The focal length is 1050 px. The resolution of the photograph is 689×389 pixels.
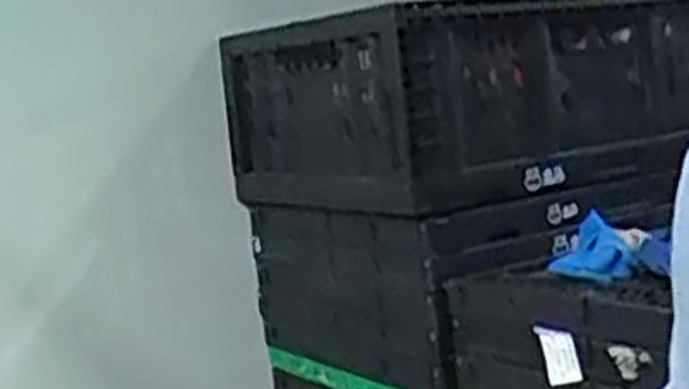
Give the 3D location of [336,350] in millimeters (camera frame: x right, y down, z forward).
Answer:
(-9, 181, 1222)

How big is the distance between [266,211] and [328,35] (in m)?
0.264

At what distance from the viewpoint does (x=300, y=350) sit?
4.238 ft

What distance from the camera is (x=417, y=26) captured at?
3.394 ft

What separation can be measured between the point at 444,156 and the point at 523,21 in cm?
18.3

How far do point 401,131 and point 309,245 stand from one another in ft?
0.989

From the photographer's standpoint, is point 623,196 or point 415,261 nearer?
point 415,261

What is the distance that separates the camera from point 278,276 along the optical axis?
1.314 m

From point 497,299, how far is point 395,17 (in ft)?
0.992

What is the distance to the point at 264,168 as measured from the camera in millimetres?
1296

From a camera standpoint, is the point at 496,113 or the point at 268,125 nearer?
the point at 496,113

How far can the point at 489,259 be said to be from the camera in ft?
3.690

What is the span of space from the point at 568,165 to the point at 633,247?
0.202m

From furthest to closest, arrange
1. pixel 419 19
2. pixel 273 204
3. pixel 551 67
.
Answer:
1. pixel 273 204
2. pixel 551 67
3. pixel 419 19

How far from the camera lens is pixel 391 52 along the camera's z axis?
39.63 inches

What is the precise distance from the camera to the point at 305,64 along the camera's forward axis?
1202 mm

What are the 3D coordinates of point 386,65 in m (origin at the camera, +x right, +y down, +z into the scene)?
(0.040, -0.122, 1.006)

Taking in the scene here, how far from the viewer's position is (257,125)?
1.262 metres

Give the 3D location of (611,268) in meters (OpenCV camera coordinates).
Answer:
(0.248, 0.069, 0.989)

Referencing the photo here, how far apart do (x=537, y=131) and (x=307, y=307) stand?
0.336 meters

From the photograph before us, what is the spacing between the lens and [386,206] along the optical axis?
3.822ft

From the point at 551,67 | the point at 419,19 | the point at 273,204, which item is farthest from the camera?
the point at 273,204

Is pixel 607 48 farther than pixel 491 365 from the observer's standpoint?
Yes
